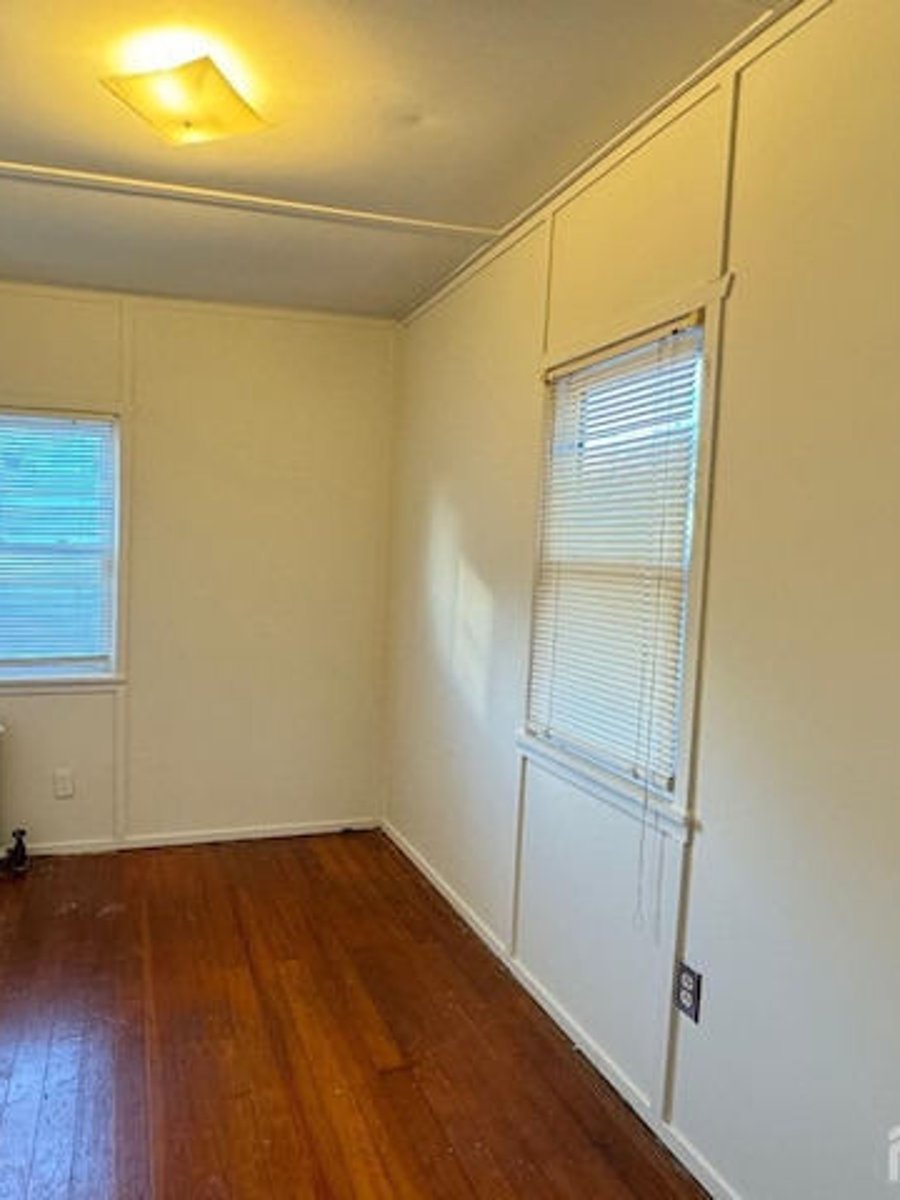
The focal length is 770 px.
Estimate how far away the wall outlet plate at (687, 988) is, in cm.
189.6
